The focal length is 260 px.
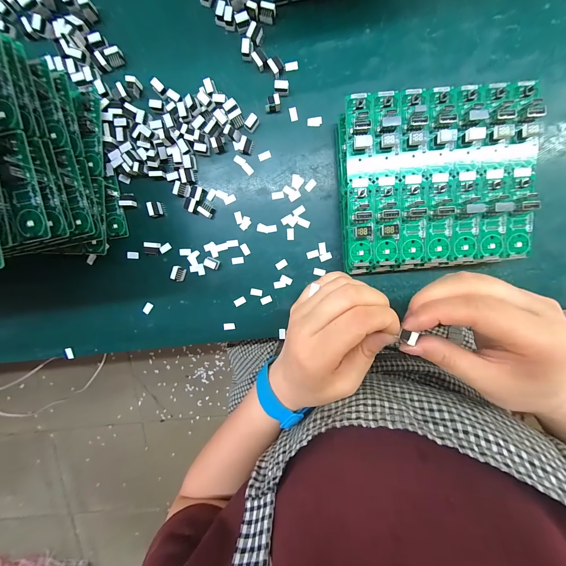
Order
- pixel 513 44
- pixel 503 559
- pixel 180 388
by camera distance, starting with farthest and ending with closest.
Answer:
pixel 180 388 > pixel 513 44 > pixel 503 559

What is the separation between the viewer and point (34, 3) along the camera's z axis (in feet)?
0.735

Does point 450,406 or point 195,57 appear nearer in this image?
point 450,406

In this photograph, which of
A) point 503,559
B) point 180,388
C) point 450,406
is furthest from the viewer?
point 180,388

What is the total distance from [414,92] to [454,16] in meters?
0.089

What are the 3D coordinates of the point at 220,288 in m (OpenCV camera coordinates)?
(-0.064, 0.006, 0.263)

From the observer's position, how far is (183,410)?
107.0 centimetres

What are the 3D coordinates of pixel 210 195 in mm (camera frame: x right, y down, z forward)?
(-71, -85, 249)

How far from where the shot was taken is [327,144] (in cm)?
24.0

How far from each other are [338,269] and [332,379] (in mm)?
112

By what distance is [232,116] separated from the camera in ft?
0.763

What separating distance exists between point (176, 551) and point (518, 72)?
19.10 inches

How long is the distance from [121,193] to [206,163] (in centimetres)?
8.9

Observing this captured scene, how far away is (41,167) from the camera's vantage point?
0.599ft

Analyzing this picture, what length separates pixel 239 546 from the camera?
0.547 ft

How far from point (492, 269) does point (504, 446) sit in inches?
6.11

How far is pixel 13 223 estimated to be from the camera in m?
0.167

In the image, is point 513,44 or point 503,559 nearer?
point 503,559

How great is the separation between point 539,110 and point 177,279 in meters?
0.333

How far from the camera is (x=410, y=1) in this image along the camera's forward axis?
0.220 m

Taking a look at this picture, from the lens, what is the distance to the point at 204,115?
233 mm

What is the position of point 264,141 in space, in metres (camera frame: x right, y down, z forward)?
(-0.017, -0.134, 0.242)

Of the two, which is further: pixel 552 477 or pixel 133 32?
pixel 133 32
